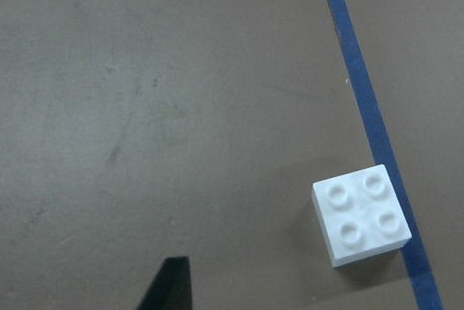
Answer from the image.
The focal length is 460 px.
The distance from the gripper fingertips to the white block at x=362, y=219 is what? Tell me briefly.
3.1 cm.
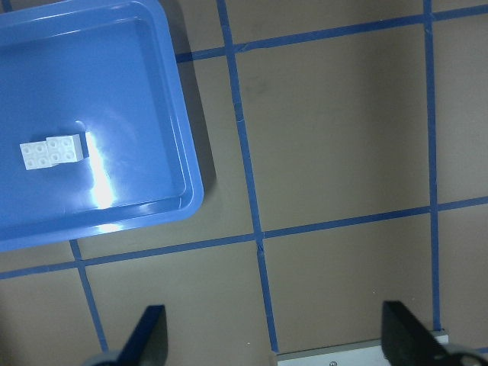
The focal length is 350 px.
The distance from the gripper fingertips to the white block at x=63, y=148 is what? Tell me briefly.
36.2 cm.
